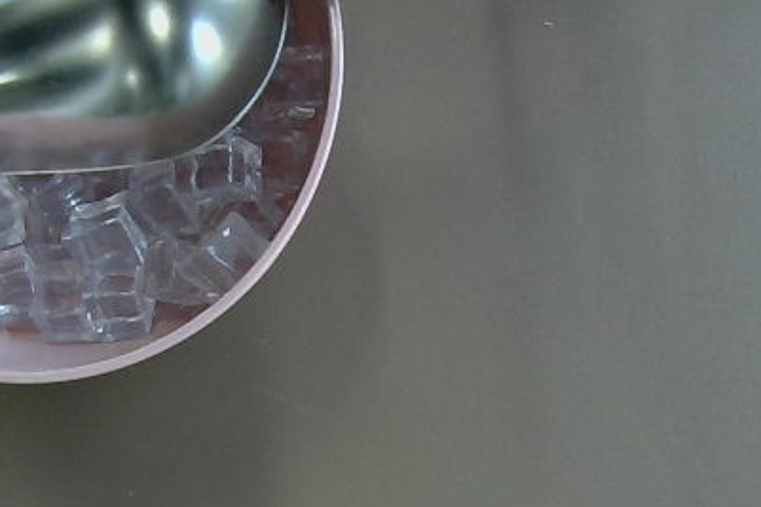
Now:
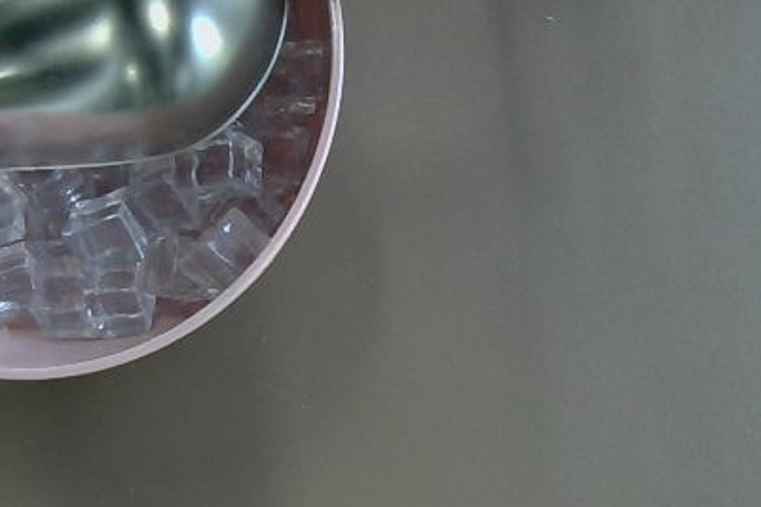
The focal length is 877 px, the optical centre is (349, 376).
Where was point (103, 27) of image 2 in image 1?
[104, 32]
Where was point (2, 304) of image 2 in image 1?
[2, 308]
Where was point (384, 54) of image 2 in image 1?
[383, 58]
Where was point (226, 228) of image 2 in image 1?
[226, 232]
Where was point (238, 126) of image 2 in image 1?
[237, 130]
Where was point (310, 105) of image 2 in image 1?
[309, 109]
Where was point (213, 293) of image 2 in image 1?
[212, 297]
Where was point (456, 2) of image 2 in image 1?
[455, 8]
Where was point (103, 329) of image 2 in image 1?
[102, 332]
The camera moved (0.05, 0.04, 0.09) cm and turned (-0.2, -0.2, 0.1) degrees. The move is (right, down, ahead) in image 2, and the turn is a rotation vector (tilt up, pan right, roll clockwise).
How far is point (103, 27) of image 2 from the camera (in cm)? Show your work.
Match in image 1: (104, 32)
Lens distortion: small
Without the rotation = (104, 32) rotated by (0.2, 0.2, -0.1) degrees = (106, 29)
Parallax in x = 106 − 103 = 3 px, too small to triangulate
Depth ≈ 26.3 cm
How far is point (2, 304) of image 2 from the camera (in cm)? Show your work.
Match in image 1: (2, 308)
Lens distortion: small
Without the rotation = (2, 308) rotated by (0.2, 0.2, -0.1) degrees = (5, 306)
Parallax in x = 5 − 2 = 3 px, too small to triangulate
Depth ≈ 32.2 cm
